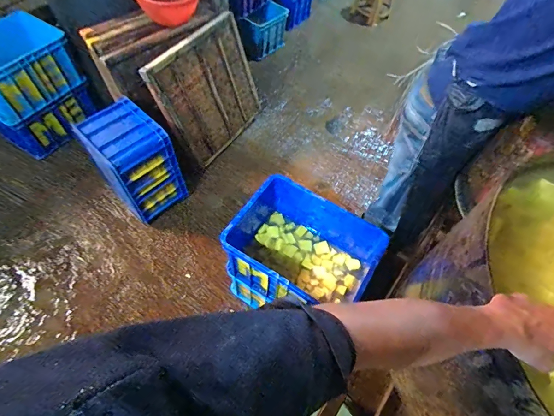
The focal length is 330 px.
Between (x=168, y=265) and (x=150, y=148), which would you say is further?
(x=168, y=265)

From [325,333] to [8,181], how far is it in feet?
6.693

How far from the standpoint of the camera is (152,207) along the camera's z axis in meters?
1.580

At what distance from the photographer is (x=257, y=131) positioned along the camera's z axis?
1994 millimetres

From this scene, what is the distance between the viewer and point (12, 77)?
141.7 cm

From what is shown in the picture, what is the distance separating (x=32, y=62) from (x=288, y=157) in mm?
1330

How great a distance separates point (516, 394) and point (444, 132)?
2.122ft

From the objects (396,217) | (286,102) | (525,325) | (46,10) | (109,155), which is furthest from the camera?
(286,102)

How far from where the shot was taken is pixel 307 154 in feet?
6.510

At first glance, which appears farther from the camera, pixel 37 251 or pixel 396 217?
pixel 37 251

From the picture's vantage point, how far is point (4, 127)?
5.277 feet

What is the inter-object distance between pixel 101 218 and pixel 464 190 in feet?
5.058

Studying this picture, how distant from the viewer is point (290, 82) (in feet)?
7.619

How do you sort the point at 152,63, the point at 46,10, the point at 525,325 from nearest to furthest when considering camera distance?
1. the point at 525,325
2. the point at 152,63
3. the point at 46,10

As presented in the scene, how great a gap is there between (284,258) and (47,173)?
1.389 metres

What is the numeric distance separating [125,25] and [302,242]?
1203mm

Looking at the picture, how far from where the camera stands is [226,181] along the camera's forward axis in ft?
5.957

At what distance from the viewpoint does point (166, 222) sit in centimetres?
166.5

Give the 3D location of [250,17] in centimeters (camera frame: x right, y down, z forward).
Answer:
(-17.9, -130.8, 224.2)

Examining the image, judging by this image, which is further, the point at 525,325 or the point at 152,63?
the point at 152,63

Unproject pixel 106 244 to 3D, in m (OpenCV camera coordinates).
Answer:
(-0.813, 0.173, 1.560)

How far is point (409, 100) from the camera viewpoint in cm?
95.0

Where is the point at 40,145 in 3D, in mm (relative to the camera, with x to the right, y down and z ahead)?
(-1293, -344, 1785)
